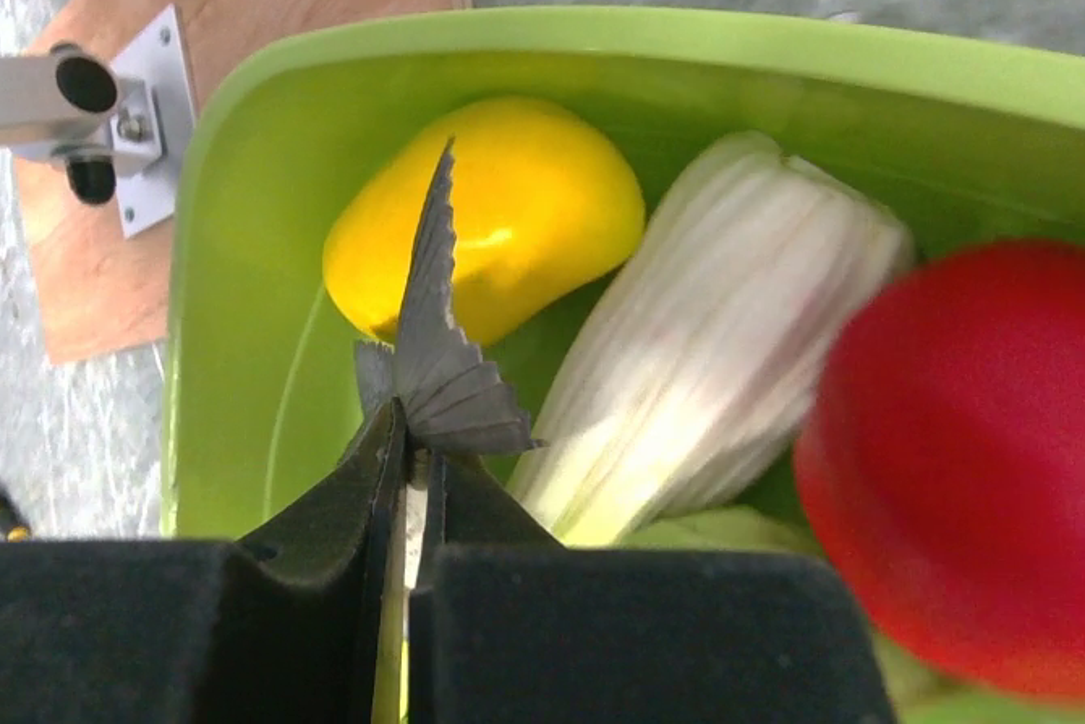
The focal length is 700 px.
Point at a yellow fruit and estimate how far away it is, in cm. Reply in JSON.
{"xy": [548, 201], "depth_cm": 18.4}
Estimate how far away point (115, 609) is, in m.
0.032
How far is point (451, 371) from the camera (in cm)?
12.1
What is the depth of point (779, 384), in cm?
15.1
